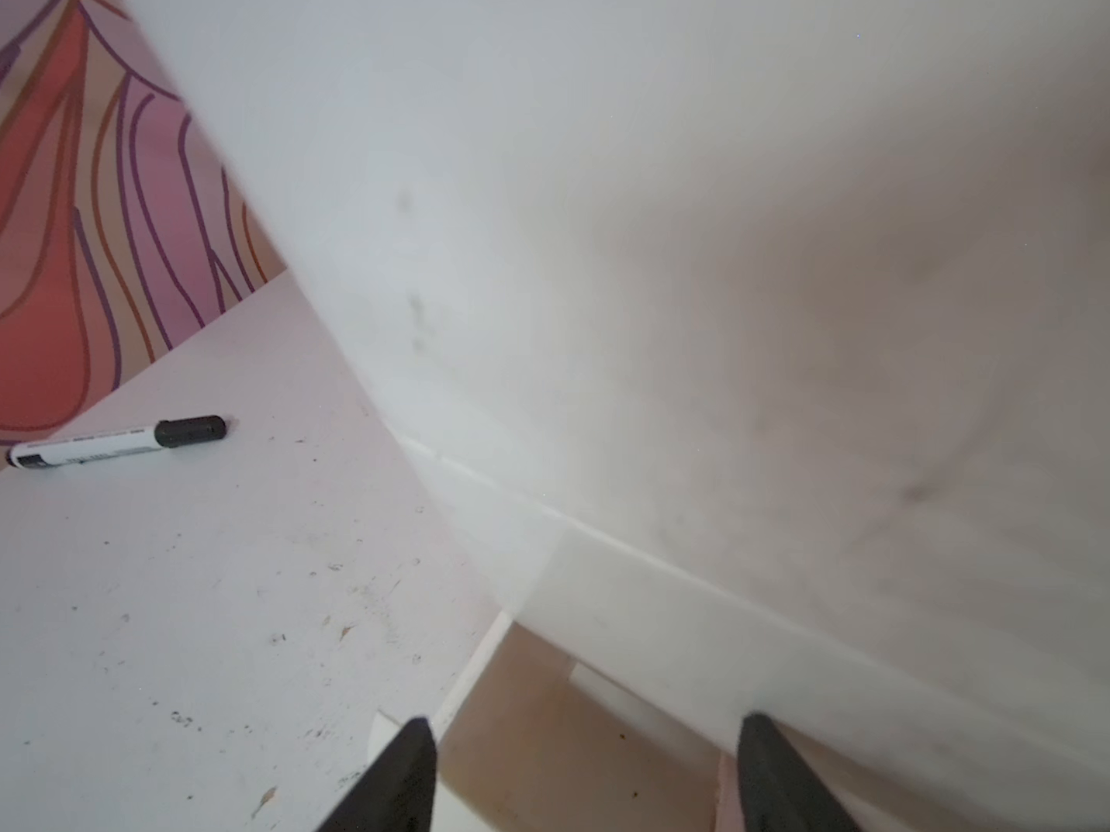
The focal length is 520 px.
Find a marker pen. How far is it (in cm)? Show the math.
Pixel: (174, 433)
Edges: (7, 460), (226, 424)
Apparent size = √((226 - 7)² + (460 - 424)²) = 222 px
Real size ≈ 14.7 cm
Depth = focal length × real size / apparent size = 520 × 14.7 / 222 = 34.4 cm
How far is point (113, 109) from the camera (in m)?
0.387
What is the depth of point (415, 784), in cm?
8.1
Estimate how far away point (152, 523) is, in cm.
30.2
